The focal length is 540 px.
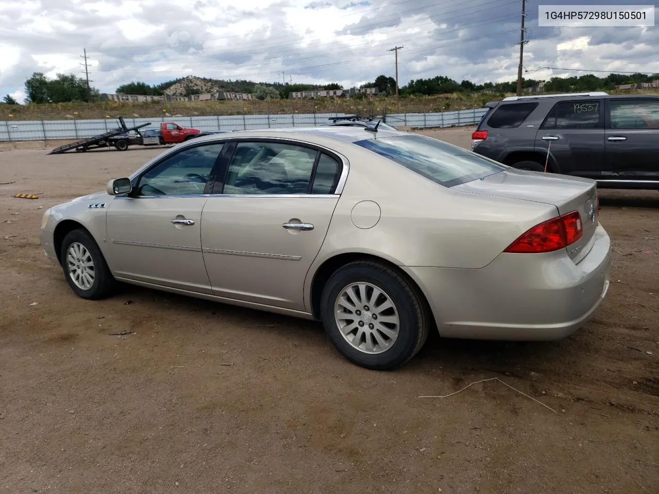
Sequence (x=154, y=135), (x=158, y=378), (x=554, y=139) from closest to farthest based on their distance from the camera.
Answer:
(x=158, y=378) < (x=554, y=139) < (x=154, y=135)

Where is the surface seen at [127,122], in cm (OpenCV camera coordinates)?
(-1481, -911, 3950)

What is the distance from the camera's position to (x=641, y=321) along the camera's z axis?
4.07 m

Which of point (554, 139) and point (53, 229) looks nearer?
point (53, 229)

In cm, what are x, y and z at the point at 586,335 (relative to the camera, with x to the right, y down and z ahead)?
(185, 64, 388)

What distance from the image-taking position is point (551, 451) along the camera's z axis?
2604mm

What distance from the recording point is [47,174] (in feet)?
56.9

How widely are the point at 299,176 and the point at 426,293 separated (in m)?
1.23

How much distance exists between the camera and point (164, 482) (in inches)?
99.3

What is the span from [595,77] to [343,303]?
76.9m

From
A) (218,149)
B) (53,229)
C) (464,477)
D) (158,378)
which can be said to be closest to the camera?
(464,477)

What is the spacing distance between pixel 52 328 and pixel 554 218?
12.9 ft

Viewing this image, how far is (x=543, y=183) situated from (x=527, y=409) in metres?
1.48

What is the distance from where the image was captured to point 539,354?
3652mm

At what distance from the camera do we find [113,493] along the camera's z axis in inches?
97.1

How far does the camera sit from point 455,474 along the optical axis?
8.14ft

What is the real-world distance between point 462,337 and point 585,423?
2.57 ft

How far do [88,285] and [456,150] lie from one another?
357 cm

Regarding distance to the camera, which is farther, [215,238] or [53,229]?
[53,229]

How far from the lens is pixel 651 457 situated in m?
2.51

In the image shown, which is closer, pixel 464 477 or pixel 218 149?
pixel 464 477

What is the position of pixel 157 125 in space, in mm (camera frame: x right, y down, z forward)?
(-11718, -8275, 36781)

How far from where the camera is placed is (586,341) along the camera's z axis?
379 cm
